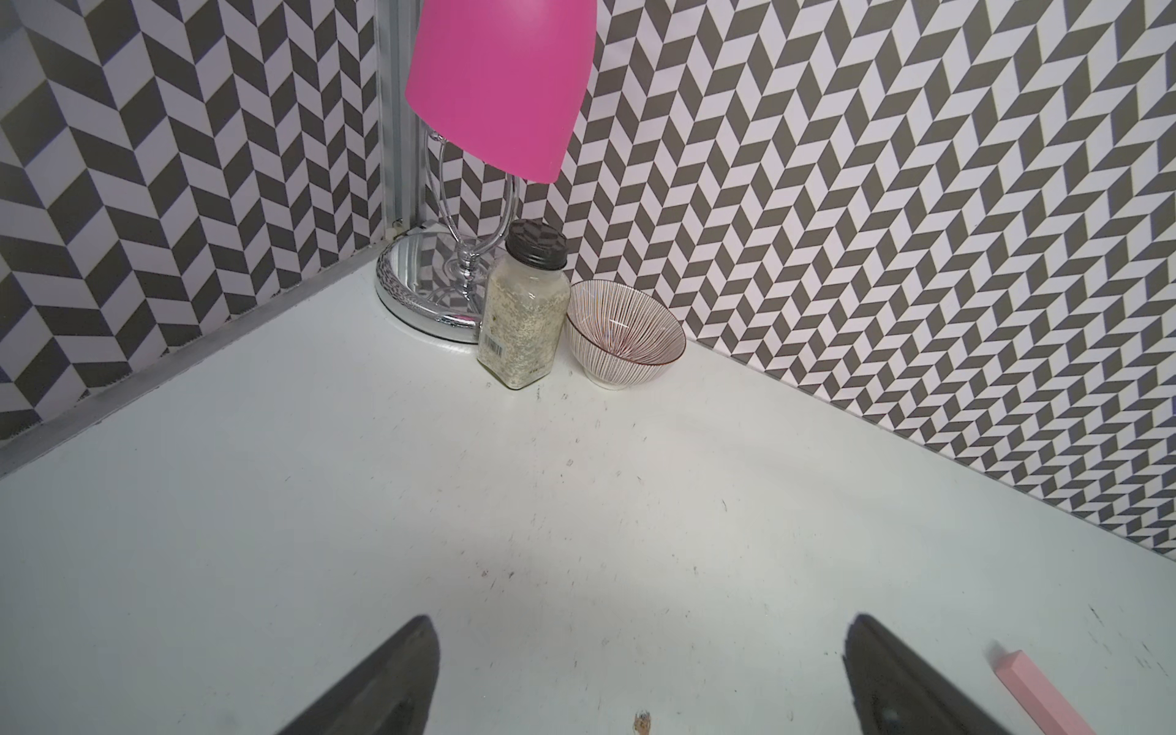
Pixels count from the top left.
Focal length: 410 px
Operator: How long is the spice jar, measured along its longest visible side? No need to be exact. Answer in a sentence.
Robot: That's around 5 inches.
Operator: Depth comparison between the spice jar and the striped bowl: which is farther? Answer in a sentence.
Robot: The striped bowl is farther.
Operator: The spice jar — how wide is it in reality? No need to be exact. Tell me briefly.
Robot: roughly 2 inches
Operator: Give the depth of the chrome stand relative to the camera. No need to be exact. Answer in a sentence.
Robot: The camera is 15 inches from the chrome stand.
